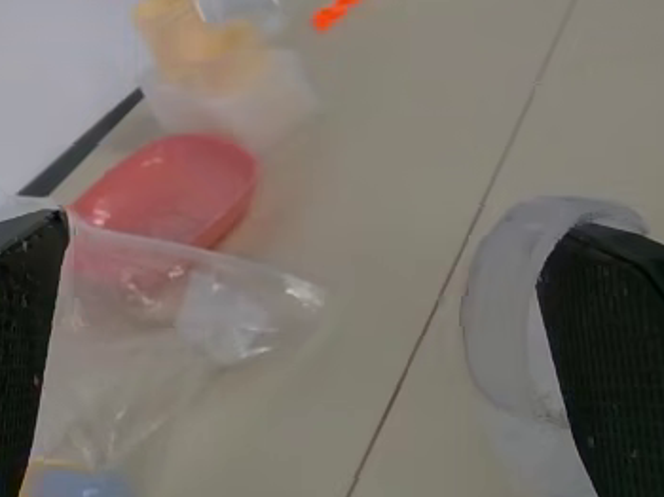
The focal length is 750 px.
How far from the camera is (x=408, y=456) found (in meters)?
0.332

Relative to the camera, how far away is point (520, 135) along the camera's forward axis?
18.65 inches

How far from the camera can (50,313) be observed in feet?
0.292

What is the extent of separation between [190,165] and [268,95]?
76 mm

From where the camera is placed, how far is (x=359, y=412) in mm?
359

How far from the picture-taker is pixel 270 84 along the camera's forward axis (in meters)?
0.532

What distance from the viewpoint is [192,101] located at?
1.774 feet

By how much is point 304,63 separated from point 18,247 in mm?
585

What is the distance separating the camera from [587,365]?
0.312ft

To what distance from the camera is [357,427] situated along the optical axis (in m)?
0.353

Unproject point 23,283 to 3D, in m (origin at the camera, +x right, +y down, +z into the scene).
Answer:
(-0.034, 0.004, 0.079)

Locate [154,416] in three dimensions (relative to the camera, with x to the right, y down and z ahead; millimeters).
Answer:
(-90, 85, 380)

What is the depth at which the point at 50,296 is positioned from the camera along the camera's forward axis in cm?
8.9

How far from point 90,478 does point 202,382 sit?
3.12 inches

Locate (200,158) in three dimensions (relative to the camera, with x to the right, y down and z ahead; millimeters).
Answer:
(-94, -64, 525)
